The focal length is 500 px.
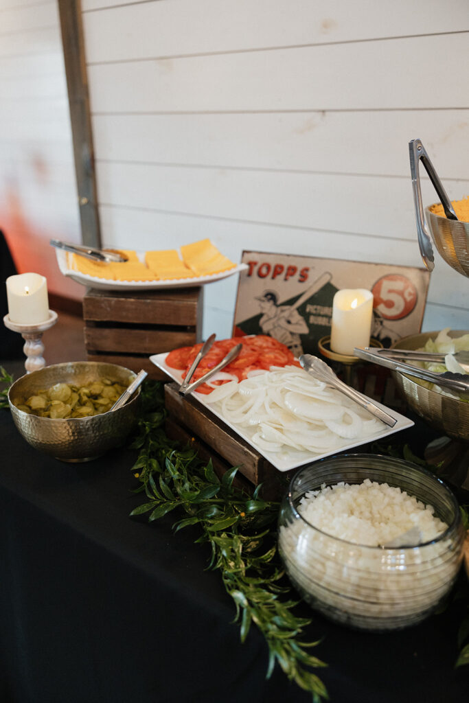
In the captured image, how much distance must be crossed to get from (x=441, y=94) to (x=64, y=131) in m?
1.32

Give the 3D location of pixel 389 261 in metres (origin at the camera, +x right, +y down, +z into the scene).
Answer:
(0.40, -0.23, 1.31)

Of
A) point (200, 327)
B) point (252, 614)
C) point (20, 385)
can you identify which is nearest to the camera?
point (252, 614)

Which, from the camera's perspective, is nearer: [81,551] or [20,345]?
[81,551]

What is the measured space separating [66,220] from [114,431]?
146 centimetres

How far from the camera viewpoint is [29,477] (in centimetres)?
80

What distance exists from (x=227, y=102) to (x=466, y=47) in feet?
2.09

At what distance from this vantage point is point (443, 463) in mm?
835

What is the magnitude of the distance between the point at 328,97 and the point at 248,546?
111cm

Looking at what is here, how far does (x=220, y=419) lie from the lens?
2.58ft

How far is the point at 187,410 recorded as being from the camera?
0.84 metres

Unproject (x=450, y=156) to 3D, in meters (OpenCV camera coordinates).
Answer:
(0.49, -0.44, 1.15)

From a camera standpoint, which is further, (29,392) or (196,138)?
(196,138)

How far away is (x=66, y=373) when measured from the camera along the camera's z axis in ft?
3.07

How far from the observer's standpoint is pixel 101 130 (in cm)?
176

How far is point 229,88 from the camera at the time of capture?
1.43 m

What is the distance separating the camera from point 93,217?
6.17 feet

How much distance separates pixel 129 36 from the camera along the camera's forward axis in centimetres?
157

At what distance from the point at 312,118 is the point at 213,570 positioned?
1.14 meters

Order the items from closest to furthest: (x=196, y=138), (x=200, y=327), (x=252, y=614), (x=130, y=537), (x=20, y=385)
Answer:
1. (x=252, y=614)
2. (x=130, y=537)
3. (x=20, y=385)
4. (x=200, y=327)
5. (x=196, y=138)

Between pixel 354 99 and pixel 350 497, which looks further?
pixel 354 99

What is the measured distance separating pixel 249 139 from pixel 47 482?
110 centimetres

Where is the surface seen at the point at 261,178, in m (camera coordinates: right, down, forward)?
(0.08, -0.50, 1.46)
